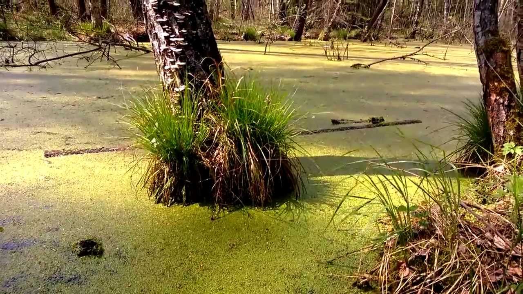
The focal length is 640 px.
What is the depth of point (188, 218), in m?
2.947
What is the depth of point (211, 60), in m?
3.190
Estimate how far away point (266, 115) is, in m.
3.048
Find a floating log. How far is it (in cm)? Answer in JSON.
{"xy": [358, 126], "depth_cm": 415.4}
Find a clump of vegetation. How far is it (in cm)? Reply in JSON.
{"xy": [216, 146], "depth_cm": 305.7}
